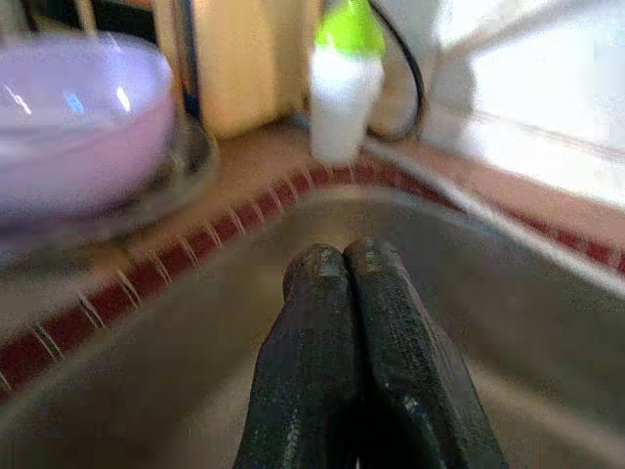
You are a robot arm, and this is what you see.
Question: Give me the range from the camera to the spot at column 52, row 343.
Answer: 16.7 cm

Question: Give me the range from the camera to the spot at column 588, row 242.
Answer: 25.9 cm

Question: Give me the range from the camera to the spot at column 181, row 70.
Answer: 26.6 cm

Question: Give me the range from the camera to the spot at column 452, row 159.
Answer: 33.8 cm

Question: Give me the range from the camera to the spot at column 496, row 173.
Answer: 32.8 cm

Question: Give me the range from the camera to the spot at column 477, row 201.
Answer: 27.9 cm

